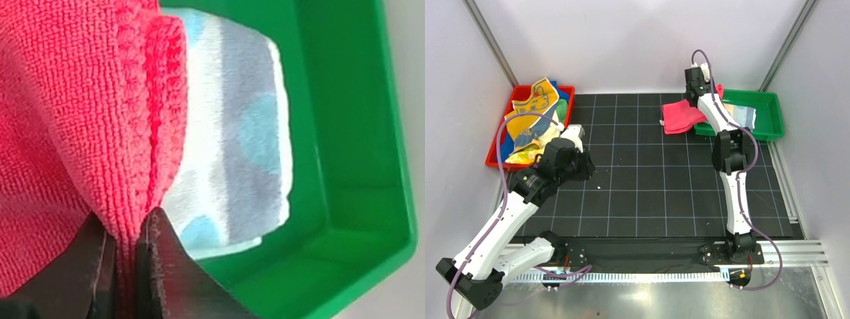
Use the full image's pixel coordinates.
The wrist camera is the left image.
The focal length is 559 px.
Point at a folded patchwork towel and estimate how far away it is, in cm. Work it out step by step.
Pixel: (234, 136)
Edges: (225, 254), (229, 20)
Size in the image = sqrt((229 - 225)^2 + (254 - 20)^2) = 234 px
True size ≈ 13.2 cm
Distance = focal length * true size / size in the image = 559 * 13.2 / 234 = 31.5 cm
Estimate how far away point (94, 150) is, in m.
0.115
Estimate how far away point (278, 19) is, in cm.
39.2
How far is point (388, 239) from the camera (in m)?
0.385
